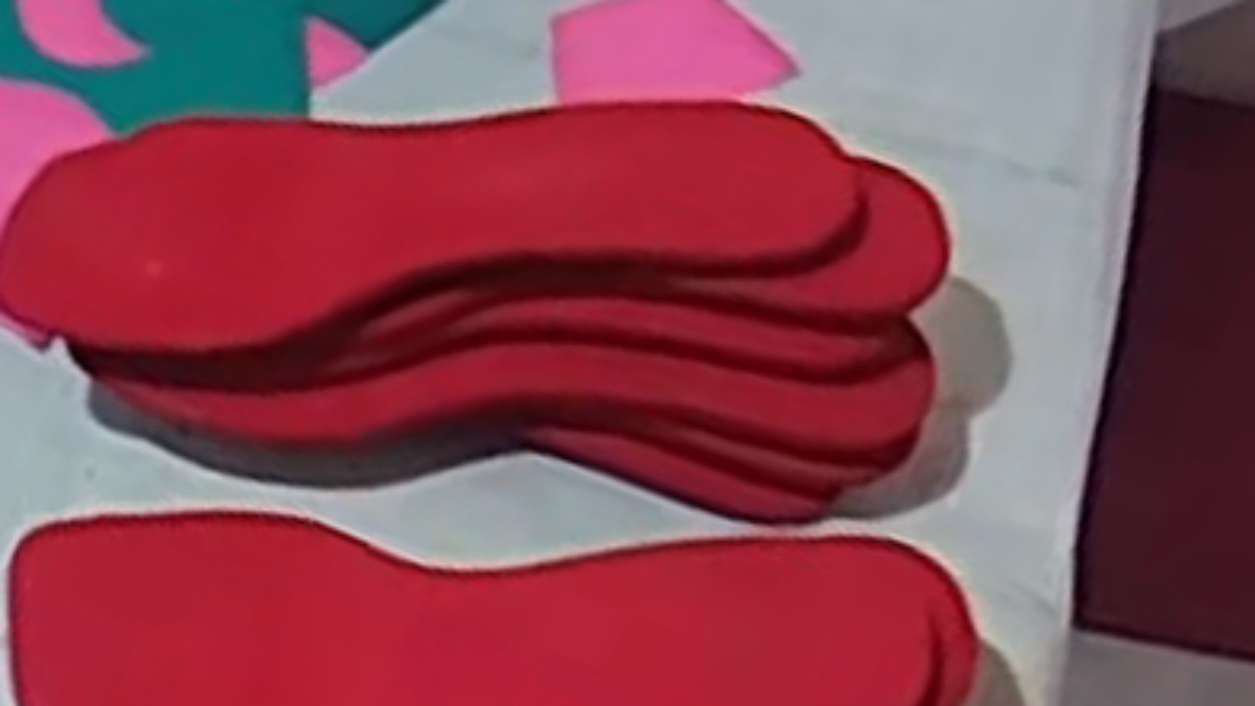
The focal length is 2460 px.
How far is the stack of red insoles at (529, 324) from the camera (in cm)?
72.8
